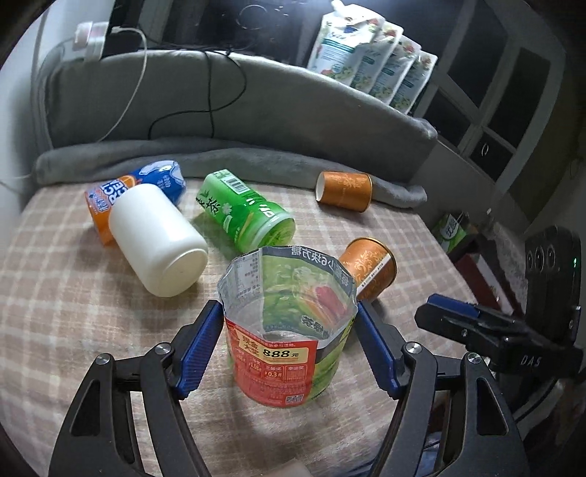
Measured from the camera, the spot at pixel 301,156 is 0.364m away.
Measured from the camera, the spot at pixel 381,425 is 0.154m away.
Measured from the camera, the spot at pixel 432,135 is 0.400m away.
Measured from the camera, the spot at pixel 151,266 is 0.147m away.
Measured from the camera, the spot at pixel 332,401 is 0.166m away.
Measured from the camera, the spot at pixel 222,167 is 0.318m away.
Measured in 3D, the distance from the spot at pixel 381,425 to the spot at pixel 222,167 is 0.387m.
